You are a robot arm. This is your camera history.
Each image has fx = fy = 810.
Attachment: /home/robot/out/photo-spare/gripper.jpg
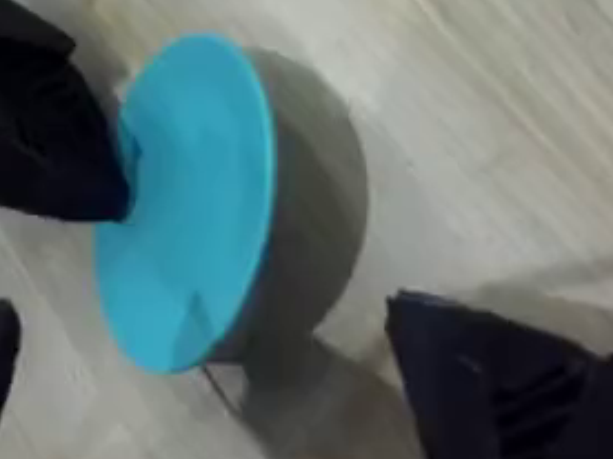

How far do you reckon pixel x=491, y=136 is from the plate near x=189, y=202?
10 cm
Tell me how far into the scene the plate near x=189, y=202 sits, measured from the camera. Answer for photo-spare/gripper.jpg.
Depth: 28 cm.
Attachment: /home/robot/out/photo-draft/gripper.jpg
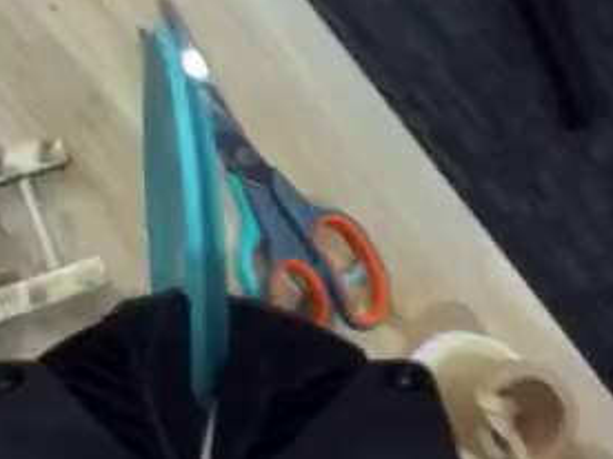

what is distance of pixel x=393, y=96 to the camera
I'd estimate 150 cm.
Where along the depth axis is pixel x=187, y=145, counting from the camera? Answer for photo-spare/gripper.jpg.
Maybe 28 cm.
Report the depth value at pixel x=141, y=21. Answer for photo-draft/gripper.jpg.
Looks like 45 cm.
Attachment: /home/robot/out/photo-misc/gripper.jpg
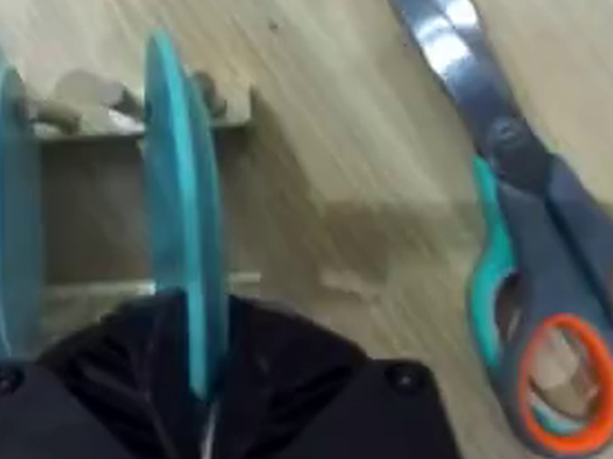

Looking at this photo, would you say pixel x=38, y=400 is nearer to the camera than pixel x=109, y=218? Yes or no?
Yes
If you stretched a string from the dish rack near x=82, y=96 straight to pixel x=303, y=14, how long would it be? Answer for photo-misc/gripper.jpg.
About 8 cm apart.
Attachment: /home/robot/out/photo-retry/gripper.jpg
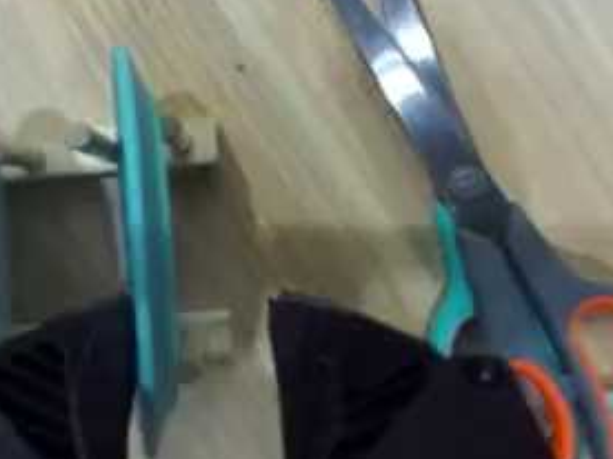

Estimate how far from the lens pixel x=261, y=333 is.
I'd say 29 cm.
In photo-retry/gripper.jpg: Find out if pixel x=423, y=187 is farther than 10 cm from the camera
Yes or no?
Yes
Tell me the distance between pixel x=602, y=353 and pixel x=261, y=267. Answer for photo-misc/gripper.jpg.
Roughly 12 cm.
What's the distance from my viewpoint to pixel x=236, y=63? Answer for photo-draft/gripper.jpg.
The camera is 47 cm from pixel x=236, y=63.
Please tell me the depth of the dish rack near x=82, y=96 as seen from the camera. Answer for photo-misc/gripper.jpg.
That's 28 cm.
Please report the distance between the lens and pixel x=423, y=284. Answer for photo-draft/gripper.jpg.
Somewhere near 51 cm.
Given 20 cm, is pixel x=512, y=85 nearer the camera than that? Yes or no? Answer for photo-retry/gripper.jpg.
No
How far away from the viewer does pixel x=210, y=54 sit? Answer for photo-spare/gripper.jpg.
I'd estimate 27 cm.
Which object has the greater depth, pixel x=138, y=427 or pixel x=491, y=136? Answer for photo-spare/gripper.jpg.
That's pixel x=138, y=427.
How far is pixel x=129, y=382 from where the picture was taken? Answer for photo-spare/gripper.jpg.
The camera is 31 cm from pixel x=129, y=382.
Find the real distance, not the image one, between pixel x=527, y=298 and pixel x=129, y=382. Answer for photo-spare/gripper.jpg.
Estimated: 15 cm.
